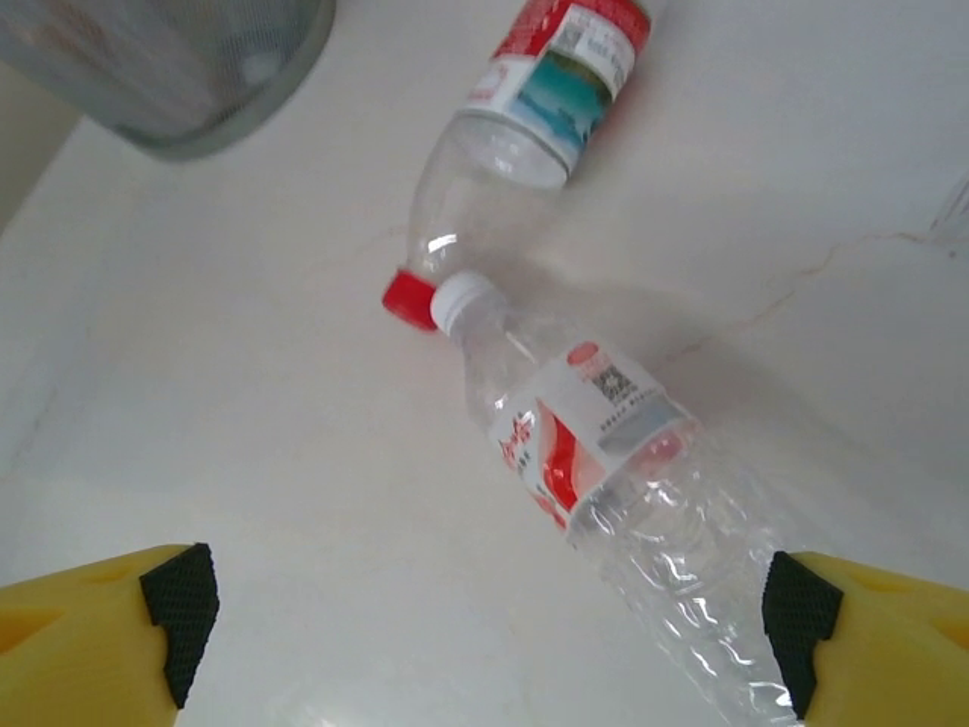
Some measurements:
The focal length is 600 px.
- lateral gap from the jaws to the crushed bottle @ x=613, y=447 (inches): right: 1.7
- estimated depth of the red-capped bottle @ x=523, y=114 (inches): 11.0
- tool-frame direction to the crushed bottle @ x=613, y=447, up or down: down
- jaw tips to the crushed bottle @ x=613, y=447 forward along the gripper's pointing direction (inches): 3.9
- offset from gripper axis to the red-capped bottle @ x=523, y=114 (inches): right: 0.6, up: 2.0
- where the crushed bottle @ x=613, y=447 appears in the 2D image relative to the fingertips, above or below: above
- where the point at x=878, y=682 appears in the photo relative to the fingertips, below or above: below
